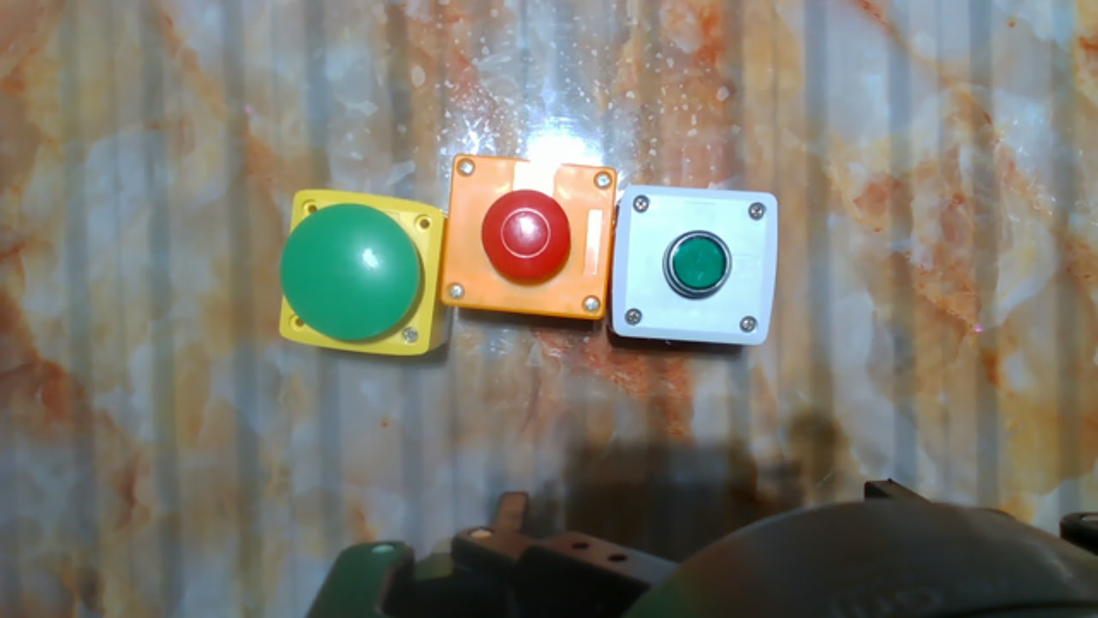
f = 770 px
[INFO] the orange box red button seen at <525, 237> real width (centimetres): 8
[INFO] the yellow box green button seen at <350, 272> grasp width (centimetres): 6
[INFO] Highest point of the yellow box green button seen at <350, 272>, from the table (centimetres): 9
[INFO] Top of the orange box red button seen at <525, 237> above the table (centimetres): 9
